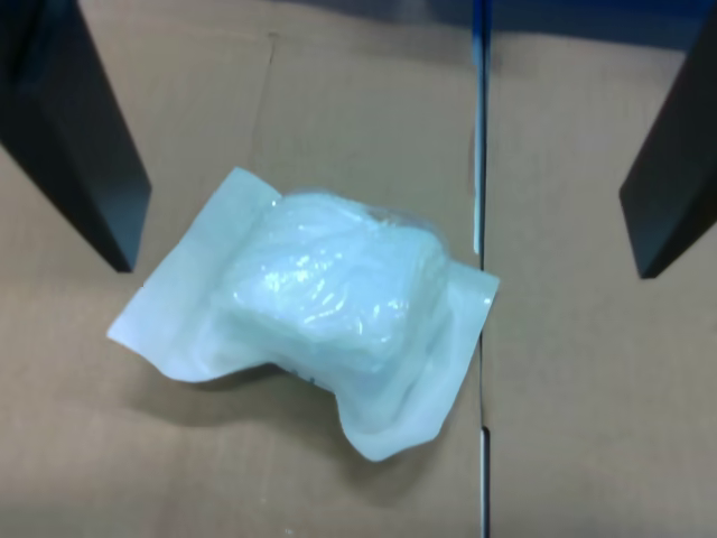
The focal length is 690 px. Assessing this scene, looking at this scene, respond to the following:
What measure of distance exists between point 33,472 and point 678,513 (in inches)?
6.22

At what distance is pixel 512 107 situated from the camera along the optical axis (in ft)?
0.792

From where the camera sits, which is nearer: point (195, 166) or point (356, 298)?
point (356, 298)

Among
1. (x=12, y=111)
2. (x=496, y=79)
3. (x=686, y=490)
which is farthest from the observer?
(x=496, y=79)

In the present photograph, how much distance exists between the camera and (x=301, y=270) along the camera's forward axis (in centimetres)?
16.0

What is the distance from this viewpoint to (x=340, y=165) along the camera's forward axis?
22.2 cm

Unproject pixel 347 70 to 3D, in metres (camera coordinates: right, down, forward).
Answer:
(-0.005, -0.069, 0.243)

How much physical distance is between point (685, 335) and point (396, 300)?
96mm

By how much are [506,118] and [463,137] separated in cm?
1.9

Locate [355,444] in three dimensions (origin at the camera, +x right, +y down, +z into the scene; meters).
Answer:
(-0.001, 0.042, 0.166)

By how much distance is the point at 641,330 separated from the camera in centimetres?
20.1

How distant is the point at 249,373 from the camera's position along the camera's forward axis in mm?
183

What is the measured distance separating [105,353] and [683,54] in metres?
0.229

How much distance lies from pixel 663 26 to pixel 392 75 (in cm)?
11.2

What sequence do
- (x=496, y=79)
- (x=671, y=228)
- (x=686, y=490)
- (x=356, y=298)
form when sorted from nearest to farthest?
(x=671, y=228)
(x=356, y=298)
(x=686, y=490)
(x=496, y=79)

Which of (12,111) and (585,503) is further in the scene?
(585,503)

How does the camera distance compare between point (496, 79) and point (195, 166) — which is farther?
point (496, 79)

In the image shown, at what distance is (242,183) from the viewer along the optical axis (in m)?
0.207

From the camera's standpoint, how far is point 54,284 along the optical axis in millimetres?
192

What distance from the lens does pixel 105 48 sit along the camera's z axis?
23.8 centimetres

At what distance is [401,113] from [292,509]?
5.25 inches

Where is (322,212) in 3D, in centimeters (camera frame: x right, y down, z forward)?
(-1.0, -1.4, 17.3)

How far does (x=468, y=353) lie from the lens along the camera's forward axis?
0.614ft
